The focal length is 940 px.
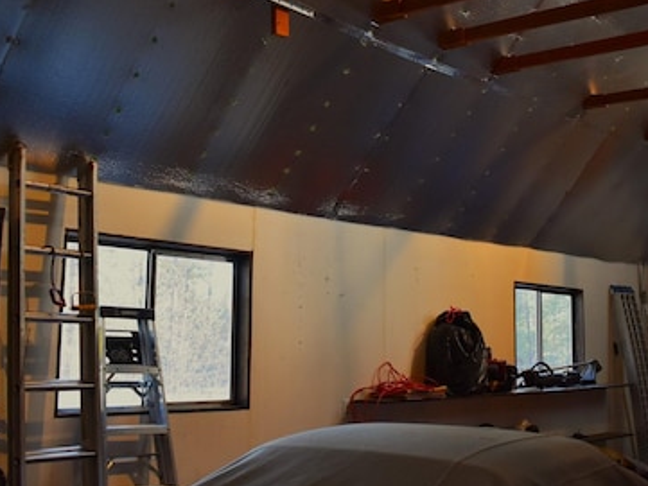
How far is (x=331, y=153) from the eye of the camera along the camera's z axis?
5.67m

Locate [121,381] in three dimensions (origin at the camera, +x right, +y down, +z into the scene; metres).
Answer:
(-1.03, 0.70, 5.02)

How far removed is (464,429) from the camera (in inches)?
101

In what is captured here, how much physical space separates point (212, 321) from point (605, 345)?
4.61 meters

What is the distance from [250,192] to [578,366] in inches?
153

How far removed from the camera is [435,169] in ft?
20.7

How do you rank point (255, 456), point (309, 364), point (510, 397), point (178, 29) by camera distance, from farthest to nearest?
point (510, 397)
point (309, 364)
point (178, 29)
point (255, 456)

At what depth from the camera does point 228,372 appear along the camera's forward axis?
5555 mm

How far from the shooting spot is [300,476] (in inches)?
97.4

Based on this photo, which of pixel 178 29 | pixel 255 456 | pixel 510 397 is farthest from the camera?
pixel 510 397

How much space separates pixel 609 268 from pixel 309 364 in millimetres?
4161

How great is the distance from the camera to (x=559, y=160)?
23.3 ft

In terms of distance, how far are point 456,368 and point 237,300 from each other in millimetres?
1771

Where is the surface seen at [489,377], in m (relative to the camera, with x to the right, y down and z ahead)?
(1.21, 0.99, 6.89)

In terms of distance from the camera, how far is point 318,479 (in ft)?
7.96

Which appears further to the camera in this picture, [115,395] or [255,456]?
[115,395]

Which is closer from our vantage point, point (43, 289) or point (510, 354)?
point (43, 289)

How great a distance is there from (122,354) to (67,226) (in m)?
0.71

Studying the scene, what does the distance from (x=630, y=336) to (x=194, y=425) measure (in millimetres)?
5143

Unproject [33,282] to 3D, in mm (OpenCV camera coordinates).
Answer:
(-1333, 177, 4535)

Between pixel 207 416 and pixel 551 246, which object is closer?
pixel 207 416

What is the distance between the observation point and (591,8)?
15.1 feet

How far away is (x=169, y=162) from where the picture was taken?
505cm
